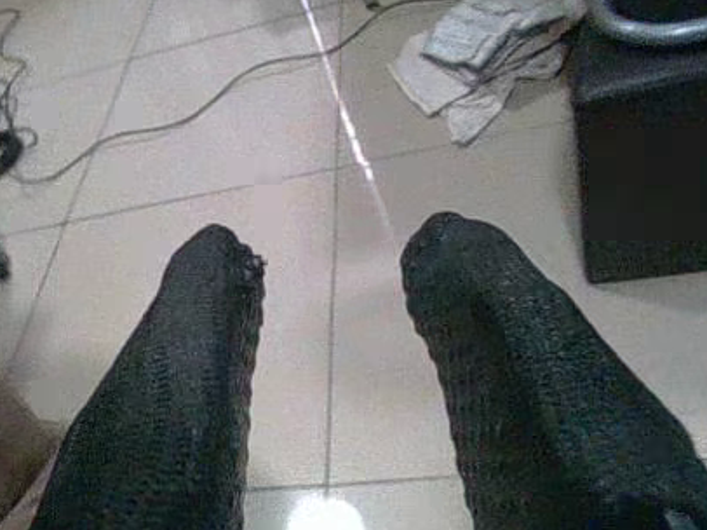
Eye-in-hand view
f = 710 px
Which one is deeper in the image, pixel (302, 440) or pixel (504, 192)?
Pixel (504, 192).
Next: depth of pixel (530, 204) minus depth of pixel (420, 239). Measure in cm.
~93.0 centimetres.
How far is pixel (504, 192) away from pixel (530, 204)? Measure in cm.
~4.6 centimetres.
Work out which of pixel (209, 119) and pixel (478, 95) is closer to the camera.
Pixel (478, 95).
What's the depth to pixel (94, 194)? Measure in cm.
~134.5 centimetres.
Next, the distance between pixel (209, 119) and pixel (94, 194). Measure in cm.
~26.8 centimetres.
